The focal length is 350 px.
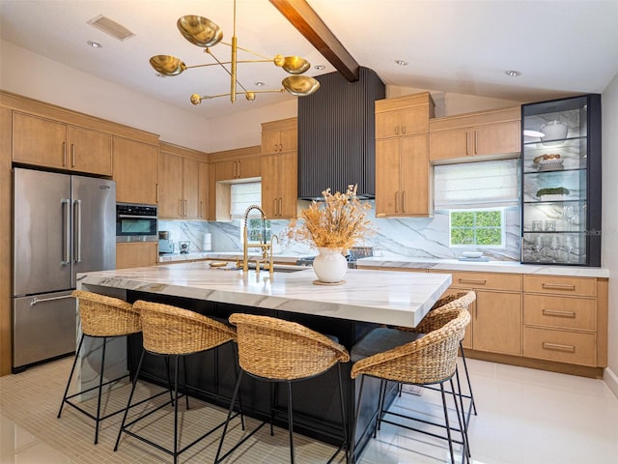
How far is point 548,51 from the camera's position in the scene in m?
2.54

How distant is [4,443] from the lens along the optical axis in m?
2.07

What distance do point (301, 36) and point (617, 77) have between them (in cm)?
263

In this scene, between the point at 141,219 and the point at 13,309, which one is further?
the point at 141,219

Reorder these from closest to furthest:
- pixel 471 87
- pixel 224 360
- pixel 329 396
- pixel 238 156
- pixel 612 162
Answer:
pixel 329 396 < pixel 224 360 < pixel 612 162 < pixel 471 87 < pixel 238 156

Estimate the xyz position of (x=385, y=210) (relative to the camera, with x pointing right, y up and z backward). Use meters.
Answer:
(0.87, 0.25, -3.98)

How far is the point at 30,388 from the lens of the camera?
2.78 metres

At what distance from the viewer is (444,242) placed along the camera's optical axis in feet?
13.4

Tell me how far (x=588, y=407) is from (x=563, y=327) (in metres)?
0.72

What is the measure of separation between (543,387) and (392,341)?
178 cm

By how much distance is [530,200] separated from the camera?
11.1 ft

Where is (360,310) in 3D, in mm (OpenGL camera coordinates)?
(215, -328, -1455)

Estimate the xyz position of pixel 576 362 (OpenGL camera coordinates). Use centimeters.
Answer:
(227, -111, -296)

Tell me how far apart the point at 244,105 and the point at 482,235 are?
379cm

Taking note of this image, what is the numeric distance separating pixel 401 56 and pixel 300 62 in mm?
1599

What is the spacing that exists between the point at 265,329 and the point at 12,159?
306cm

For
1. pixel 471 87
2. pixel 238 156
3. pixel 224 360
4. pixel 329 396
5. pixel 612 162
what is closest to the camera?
pixel 329 396

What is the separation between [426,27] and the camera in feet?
8.79

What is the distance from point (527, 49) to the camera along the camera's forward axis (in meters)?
2.59

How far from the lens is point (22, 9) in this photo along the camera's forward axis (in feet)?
9.67

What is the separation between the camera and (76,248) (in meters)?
3.46

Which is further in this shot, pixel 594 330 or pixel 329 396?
pixel 594 330

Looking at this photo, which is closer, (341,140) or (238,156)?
(341,140)
